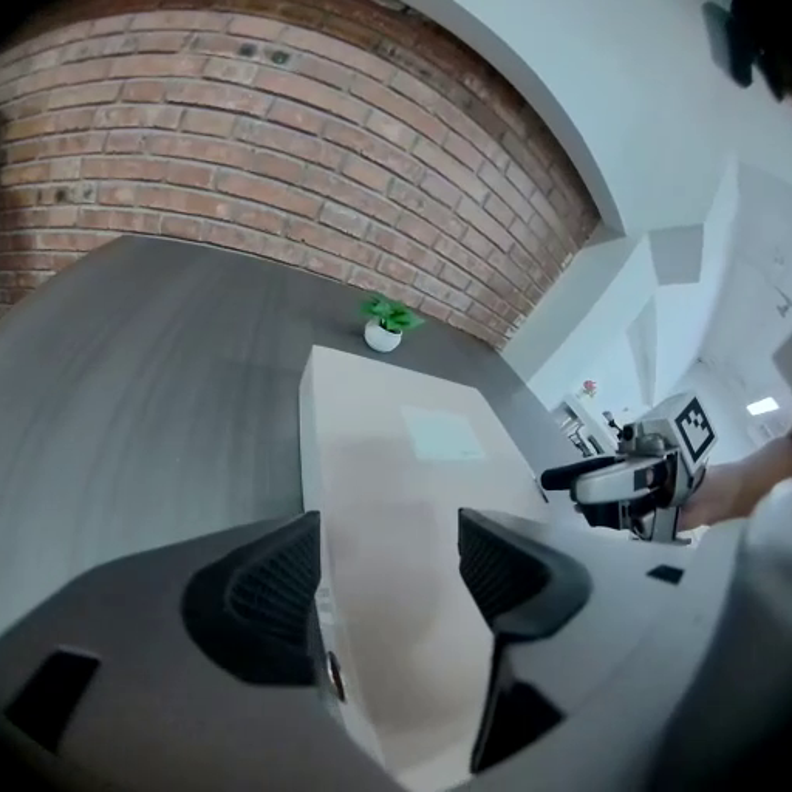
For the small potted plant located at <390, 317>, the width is 7.9 centimetres.
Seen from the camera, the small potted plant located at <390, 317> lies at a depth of 34.9 centimetres.
